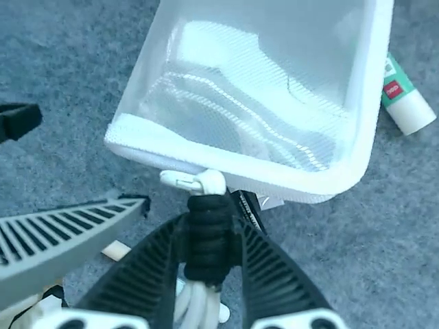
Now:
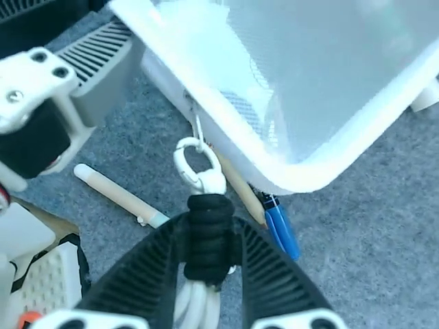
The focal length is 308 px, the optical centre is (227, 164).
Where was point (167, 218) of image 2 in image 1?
hidden
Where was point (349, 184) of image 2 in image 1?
[344, 216]
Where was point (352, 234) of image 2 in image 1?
[353, 271]
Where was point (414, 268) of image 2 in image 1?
[423, 304]
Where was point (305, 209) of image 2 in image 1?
[299, 245]
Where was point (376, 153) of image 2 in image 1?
[371, 181]
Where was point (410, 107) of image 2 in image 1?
[400, 130]
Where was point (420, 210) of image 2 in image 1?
[423, 239]
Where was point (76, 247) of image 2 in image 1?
[60, 300]
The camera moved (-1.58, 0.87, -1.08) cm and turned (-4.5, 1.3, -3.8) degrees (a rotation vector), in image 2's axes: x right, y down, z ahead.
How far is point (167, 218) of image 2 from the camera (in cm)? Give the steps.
In image 1: hidden, so can't triangulate
Depth by eye ≈ 23.1 cm
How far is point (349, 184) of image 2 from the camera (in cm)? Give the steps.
In image 1: (344, 216)
Lens distortion: small
With the camera's turn undone = (344, 216) rotated by (4.5, -1.3, 3.8) degrees = (332, 198)
Parallax in x = 332 − 349 = -17 px
Pixels from centre = 332 − 227 = 105 px
Depth = (focal length × move right − pixels from centre × move ahead) / parallax = (308 × (-1.58) − 105 × (-1.08)) / (-17) = (-486.64 − (-113.4)) / (-17) = -373.24 / (-17) = 22.0 cm
